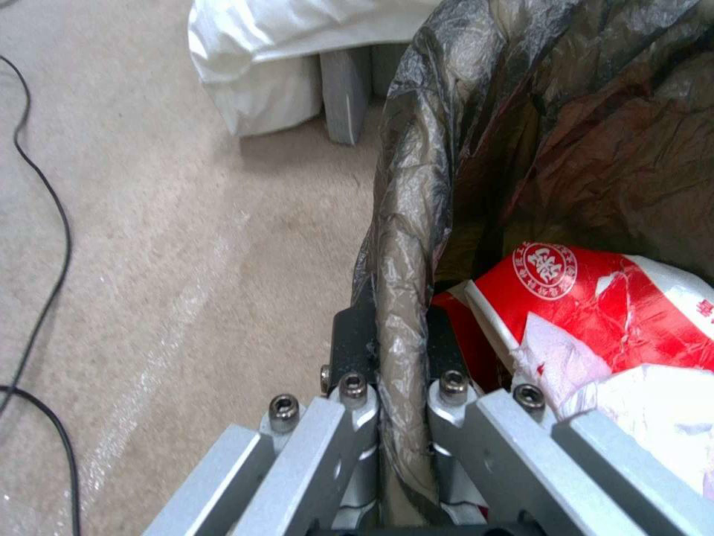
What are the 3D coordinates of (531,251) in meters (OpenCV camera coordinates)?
(0.111, -0.009, 0.227)

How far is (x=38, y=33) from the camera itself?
1042mm

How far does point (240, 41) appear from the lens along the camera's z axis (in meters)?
0.548

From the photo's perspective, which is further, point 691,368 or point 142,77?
point 142,77

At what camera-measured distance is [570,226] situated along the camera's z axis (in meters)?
0.231

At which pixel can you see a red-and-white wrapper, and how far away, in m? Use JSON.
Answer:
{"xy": [595, 298], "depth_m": 0.205}

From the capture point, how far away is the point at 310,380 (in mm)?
501

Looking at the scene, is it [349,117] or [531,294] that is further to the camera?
[349,117]

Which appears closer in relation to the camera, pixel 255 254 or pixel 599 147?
pixel 599 147

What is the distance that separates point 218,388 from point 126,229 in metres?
0.331

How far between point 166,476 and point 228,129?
0.536m

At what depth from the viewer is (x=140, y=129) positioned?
2.630 feet

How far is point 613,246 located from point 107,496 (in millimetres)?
569

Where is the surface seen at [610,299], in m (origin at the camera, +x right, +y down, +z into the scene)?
(0.145, 0.012, 0.203)

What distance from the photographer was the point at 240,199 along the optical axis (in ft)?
2.226

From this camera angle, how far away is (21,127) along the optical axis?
2.717ft

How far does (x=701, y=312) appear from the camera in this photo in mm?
189

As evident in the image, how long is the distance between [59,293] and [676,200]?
2.586ft
